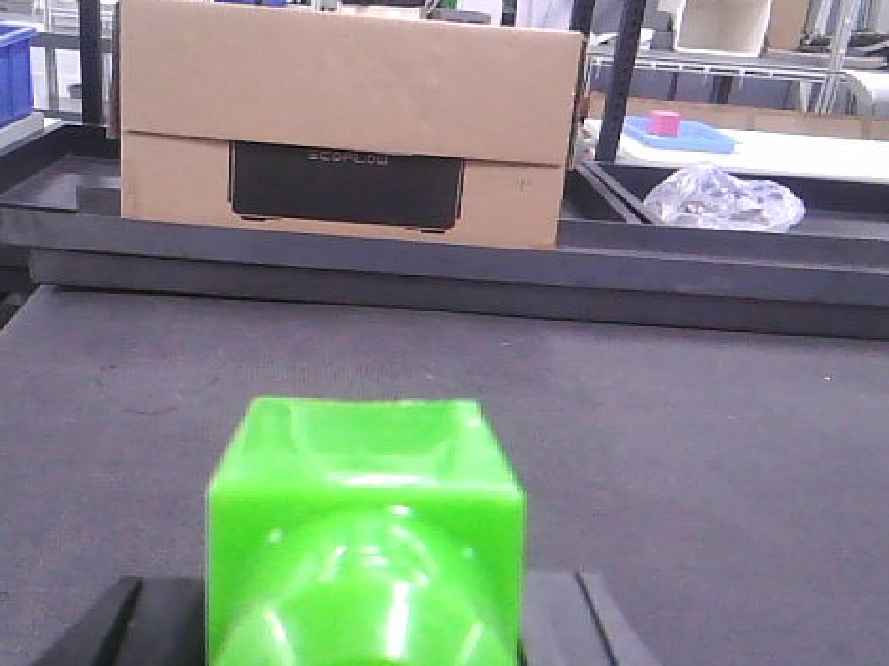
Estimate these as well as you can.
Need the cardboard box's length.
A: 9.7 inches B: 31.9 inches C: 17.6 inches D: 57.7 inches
C: 17.6 inches
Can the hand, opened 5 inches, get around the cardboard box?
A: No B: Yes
A: No
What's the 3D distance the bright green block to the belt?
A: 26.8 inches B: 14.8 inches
A: 26.8 inches
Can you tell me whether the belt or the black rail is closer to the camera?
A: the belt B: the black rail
A: the belt
